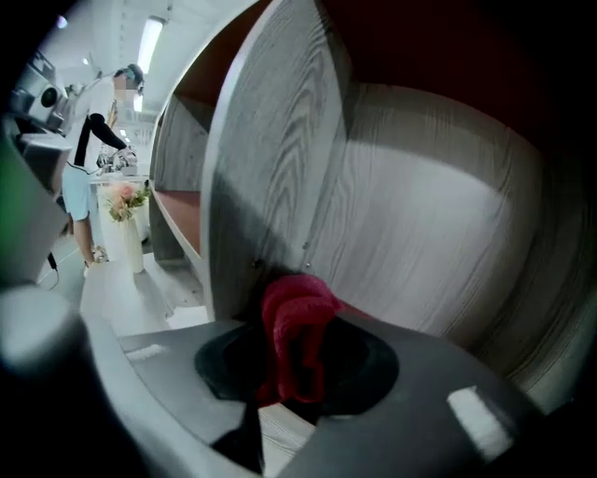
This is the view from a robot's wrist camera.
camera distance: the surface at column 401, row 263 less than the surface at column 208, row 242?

Nope.

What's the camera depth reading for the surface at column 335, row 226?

0.164m.

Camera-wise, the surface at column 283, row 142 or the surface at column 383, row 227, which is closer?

The surface at column 283, row 142.

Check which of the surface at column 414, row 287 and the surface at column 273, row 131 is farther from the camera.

The surface at column 414, row 287.

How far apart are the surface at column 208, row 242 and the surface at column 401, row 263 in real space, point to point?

0.170m.

